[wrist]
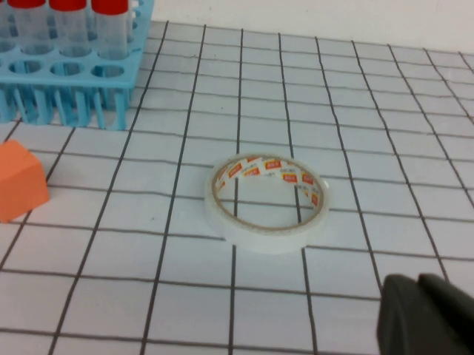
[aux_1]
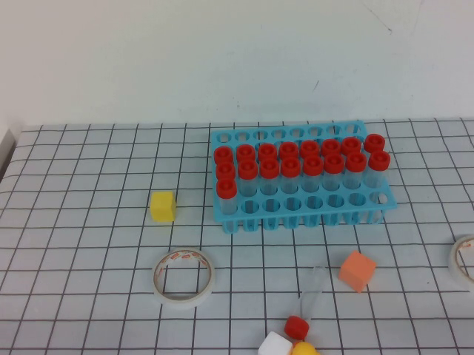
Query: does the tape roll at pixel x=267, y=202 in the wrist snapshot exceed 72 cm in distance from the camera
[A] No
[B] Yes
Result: A
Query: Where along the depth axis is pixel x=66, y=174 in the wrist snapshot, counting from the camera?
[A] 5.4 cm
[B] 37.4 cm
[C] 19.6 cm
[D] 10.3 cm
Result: B
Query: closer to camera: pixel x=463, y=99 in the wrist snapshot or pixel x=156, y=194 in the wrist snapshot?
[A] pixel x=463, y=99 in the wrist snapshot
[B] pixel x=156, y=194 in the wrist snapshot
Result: B
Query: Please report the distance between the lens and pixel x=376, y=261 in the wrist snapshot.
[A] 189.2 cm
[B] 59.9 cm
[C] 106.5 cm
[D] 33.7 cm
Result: D
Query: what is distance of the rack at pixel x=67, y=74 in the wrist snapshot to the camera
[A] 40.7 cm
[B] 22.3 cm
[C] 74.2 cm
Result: A
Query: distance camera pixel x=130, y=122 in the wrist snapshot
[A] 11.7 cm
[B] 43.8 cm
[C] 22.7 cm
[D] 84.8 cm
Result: B
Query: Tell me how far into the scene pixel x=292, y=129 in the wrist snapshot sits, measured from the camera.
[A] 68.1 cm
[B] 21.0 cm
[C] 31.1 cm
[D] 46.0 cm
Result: D
